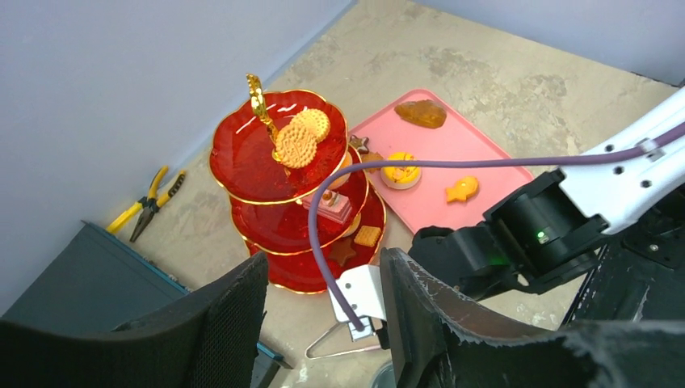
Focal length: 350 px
Prompt: Estimate the camera's range to the spot at pixel (501, 53). Measure in millimetres. Return JSON.
Response: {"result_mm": 723}

Prompt: Estimate the camera's range to the spot at pixel (128, 75). Measure in millimetres. Return JSON.
Response: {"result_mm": 576}

Prompt: Estimate the camera's range to the spot at pixel (456, 97). Measure in millimetres. Return JSON.
Response: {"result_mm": 687}

Prompt: Estimate the camera's range to the spot at pixel (381, 193). Measure in millimetres. Return JSON.
Response: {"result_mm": 608}

Prompt: Estimate the camera's range to the spot at pixel (151, 221). Measure in millimetres. Return JSON.
Response: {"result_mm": 661}

Prompt: Estimate the camera's range to the spot at pixel (31, 65). Measure in millimetres. Return JSON.
Response: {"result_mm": 477}

Prompt: Give the depth of the spot at pixel (14, 152) relative to the camera. Measure in millimetres. Return JSON.
Response: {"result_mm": 508}

